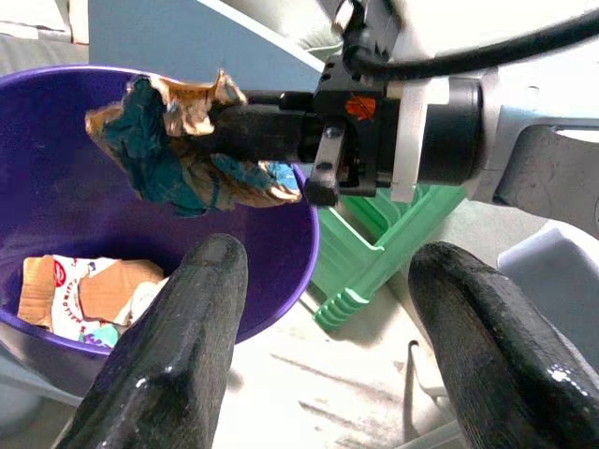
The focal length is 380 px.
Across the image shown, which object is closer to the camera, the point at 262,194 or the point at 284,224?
the point at 262,194

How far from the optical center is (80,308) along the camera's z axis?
1.401 ft

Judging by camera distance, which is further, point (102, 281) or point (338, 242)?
point (338, 242)

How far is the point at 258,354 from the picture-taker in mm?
853

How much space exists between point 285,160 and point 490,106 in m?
0.088

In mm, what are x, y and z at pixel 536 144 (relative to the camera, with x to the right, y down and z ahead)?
(84, -29, 136)

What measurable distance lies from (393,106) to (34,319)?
42.7 cm

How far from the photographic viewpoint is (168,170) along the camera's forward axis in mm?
194

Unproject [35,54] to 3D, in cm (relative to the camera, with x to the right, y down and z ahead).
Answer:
(-36.5, -23.0, 51.2)

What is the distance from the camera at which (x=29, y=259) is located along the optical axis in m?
0.405

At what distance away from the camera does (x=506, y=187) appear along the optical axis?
0.517 feet

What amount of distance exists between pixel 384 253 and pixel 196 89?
0.681 meters

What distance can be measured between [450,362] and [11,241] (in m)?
0.435

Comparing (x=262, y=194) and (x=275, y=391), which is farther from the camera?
(x=275, y=391)

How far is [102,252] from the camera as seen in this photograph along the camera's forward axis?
49.2cm

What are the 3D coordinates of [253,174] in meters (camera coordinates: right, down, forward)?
(-0.025, -0.024, 0.188)

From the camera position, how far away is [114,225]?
0.480 meters

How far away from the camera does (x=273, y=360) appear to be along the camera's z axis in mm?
863

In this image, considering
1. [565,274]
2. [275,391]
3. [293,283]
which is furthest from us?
[275,391]

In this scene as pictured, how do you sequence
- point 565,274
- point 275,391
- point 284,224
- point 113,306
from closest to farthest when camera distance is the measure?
point 565,274 < point 284,224 < point 113,306 < point 275,391

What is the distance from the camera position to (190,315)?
0.064 metres

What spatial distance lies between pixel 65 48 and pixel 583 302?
679mm

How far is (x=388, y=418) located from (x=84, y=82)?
0.922 m
